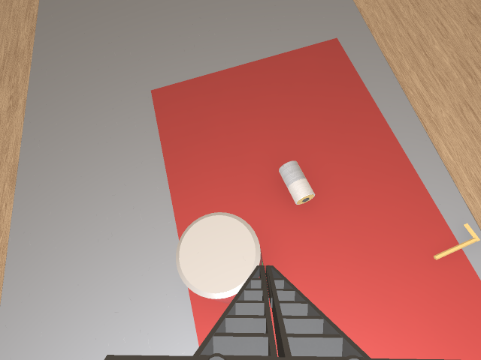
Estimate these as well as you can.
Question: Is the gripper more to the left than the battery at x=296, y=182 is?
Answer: Yes.

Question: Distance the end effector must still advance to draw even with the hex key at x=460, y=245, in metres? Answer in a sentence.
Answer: The forward offset of the hex key at x=460, y=245 from the gripper's fingertips along the tool axis is 0.185 m.

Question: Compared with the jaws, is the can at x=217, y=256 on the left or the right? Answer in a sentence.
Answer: To reach the can at x=217, y=256, the hand has to go left.

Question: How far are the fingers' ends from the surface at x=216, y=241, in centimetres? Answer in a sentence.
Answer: The surface at x=216, y=241 sits 11.3 cm from the gripper's fingertips.

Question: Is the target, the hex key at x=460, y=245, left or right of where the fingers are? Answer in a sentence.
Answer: Compared with the jaws, the hex key at x=460, y=245 is off to the right.

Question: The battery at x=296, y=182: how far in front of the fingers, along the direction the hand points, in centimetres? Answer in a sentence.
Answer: The approach-axis offset between the TCP and the battery at x=296, y=182 is 21.9 cm.

